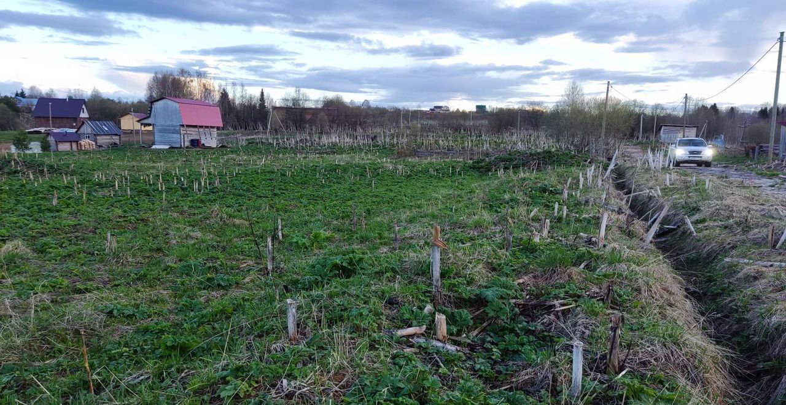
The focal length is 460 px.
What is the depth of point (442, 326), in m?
4.039
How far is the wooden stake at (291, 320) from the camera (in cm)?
384.4
